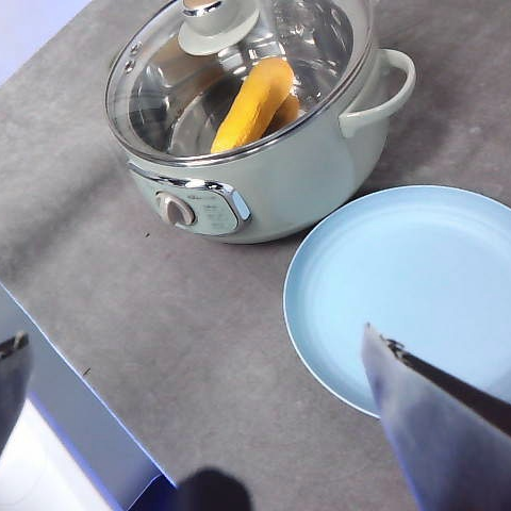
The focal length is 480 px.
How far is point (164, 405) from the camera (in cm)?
41.9
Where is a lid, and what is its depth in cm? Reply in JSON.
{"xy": [278, 44], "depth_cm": 47.7}
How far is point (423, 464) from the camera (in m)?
0.106
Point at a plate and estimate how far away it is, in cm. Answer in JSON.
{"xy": [417, 298], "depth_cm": 38.3}
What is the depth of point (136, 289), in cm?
49.4
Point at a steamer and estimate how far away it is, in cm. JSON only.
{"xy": [278, 181], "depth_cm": 38.0}
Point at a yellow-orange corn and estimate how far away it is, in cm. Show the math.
Pixel: (252, 106)
Edge pixels: (235, 98), (270, 120)
Apparent size = √((270 - 235)² + (120 - 98)²) = 41 px
Real size ≈ 3.9 cm
Distance = focal length · real size / apparent size = 480 · 3.9 / 41 = 45.7 cm
